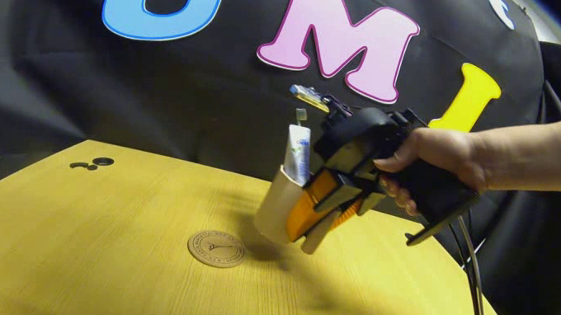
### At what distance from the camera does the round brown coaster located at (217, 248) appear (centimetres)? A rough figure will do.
About 35 centimetres from the camera.

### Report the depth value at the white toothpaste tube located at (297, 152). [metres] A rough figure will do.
Approximately 0.34 metres.

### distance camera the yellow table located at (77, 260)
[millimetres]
Its depth is about 220 millimetres.

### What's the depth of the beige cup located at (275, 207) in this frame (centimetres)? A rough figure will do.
33 centimetres.

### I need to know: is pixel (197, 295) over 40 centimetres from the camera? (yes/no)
No.

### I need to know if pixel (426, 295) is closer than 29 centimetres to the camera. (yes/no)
No.

